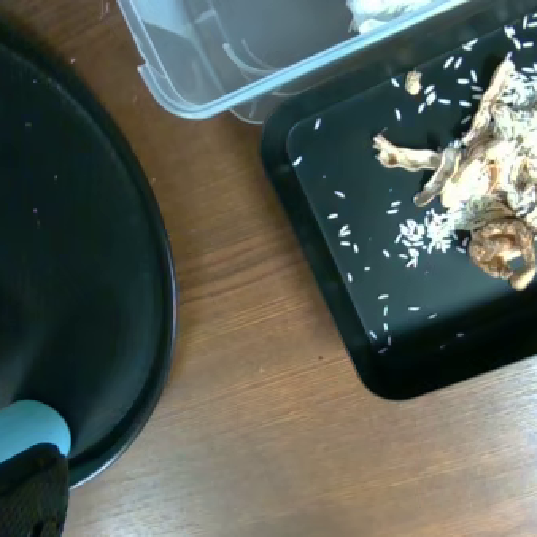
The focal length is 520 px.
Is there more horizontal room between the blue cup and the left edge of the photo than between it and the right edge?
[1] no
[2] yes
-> 1
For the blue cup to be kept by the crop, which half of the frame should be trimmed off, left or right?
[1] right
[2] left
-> 1
